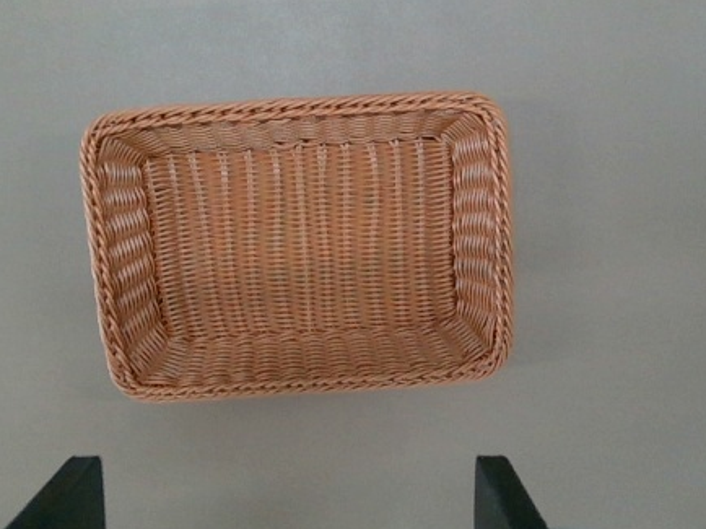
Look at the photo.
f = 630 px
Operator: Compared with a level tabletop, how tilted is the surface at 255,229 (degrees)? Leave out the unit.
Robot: 1
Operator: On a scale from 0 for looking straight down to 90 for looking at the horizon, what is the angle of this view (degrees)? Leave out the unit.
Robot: 12
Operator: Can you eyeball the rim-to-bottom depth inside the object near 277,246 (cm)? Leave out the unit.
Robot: 6.3
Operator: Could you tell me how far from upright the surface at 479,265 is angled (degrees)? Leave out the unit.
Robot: 17
